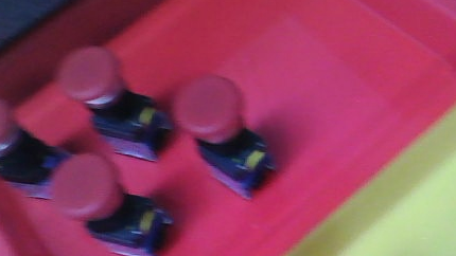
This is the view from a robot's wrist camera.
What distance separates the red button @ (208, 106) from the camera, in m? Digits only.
0.272
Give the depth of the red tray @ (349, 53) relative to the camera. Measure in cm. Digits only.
36.5
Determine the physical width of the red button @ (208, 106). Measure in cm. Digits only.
3.7
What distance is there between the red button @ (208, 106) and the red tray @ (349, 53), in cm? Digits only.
13.9
